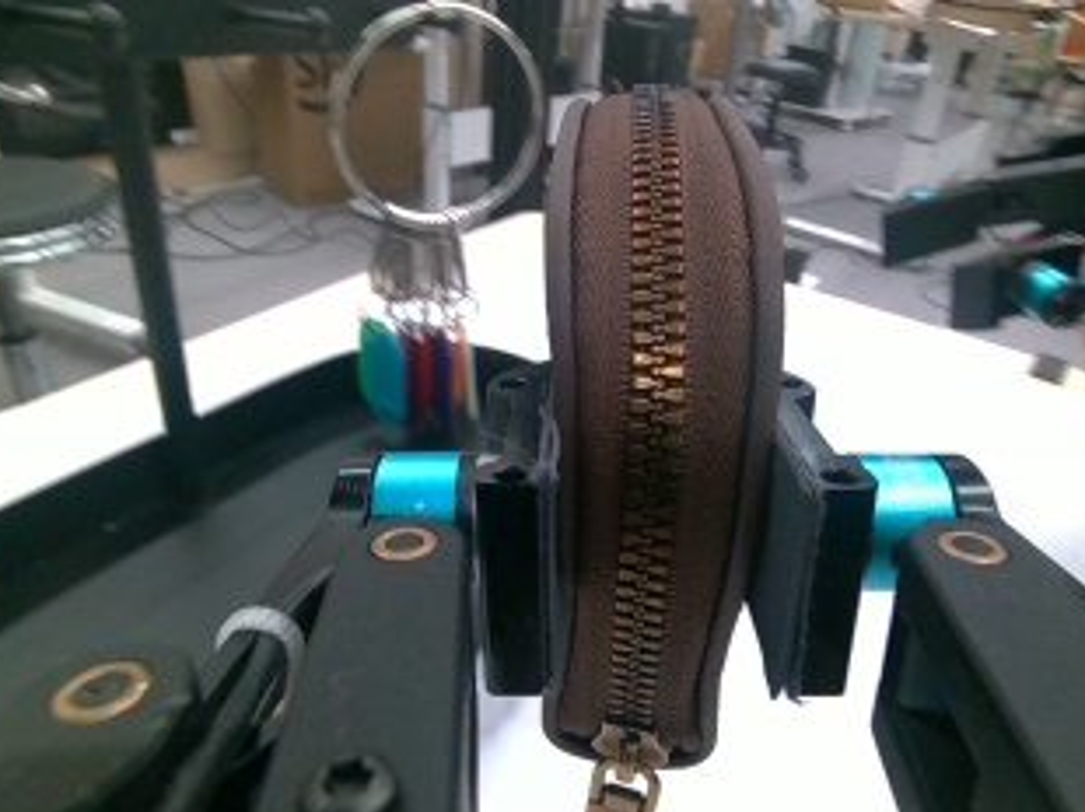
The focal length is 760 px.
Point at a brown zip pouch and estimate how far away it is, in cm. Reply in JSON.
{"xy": [659, 404], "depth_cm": 8.2}
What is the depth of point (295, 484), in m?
0.326
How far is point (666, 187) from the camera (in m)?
0.084
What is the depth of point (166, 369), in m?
0.274
